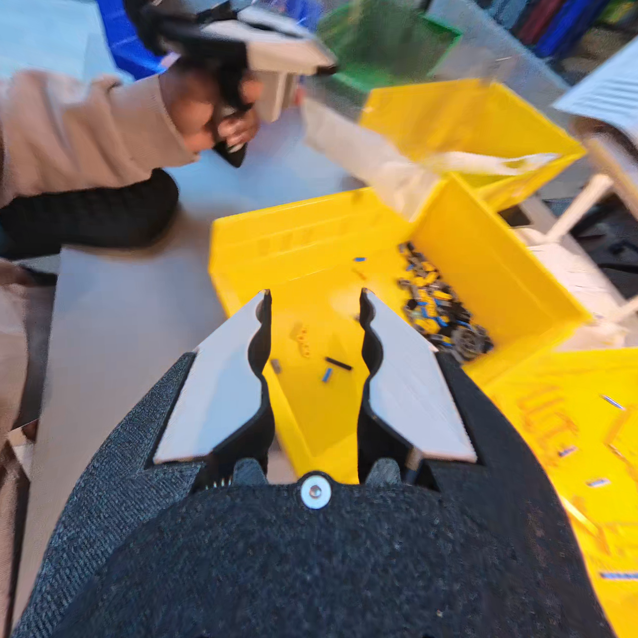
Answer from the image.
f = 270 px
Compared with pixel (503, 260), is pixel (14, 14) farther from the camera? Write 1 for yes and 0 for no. 1
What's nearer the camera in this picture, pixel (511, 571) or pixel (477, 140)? Pixel (511, 571)
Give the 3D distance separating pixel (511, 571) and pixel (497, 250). 32.6 cm
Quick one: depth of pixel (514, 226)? 46.2 cm
